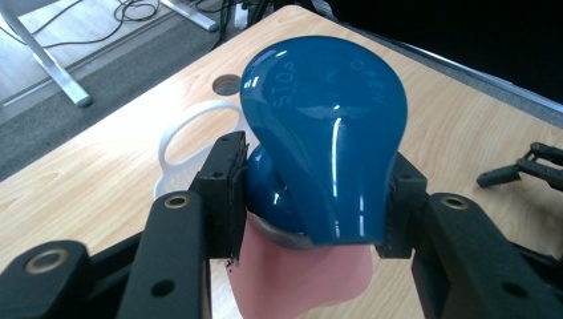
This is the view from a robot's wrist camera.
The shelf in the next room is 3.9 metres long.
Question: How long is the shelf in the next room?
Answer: The shelf in the next room is 3.9 metres long.

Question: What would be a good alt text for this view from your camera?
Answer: A black gripper holds a shiny blue object above a light wooden table.

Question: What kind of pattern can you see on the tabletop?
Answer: Light wood grain.

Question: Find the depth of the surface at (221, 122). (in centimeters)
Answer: 41.4 cm, roughly.

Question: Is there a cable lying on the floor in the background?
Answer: Yes, a dark cable.

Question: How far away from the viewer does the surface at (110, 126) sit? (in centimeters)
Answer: The depth is 41.3 cm.

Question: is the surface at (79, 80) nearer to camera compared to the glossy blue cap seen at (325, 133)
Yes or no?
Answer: no

